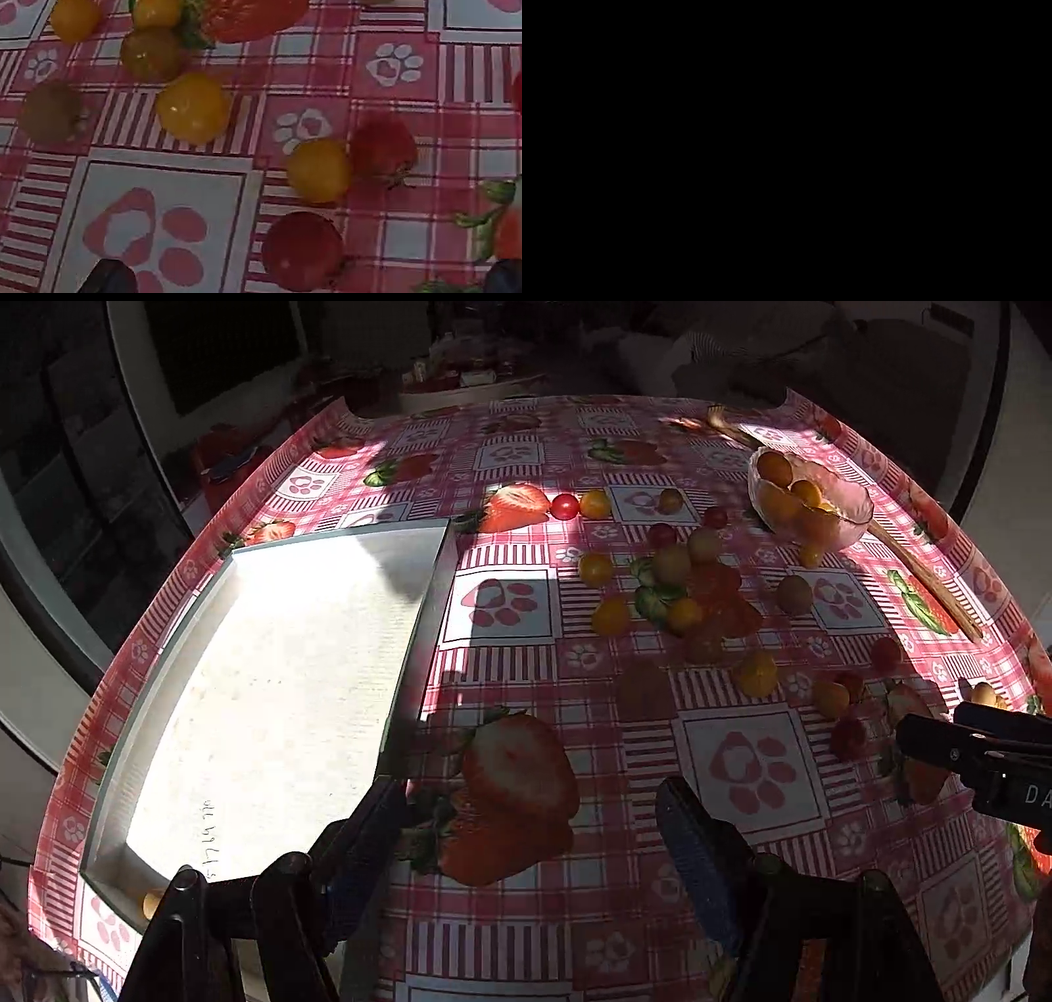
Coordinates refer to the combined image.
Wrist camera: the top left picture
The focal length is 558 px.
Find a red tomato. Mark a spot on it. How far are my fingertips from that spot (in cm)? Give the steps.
Where the fingertips would meet: pixel (312, 277), depth ≈ 12.9 cm
Red tomato: pixel (302, 249), depth ≈ 14.8 cm
Ahead = object depth − fingertip depth = 14.8 − 12.9 = 1.9 cm
Right of the fingertips ≈ -0.2 cm
Down from the fingertips ≈ -0.3 cm
Straight-line distance = √(ahead² + right² + down²) = √(1.9² + (-0.2)² + (-0.3)²) = 1.9 cm
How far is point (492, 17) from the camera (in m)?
0.19
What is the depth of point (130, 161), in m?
0.20
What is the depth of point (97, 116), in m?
0.21
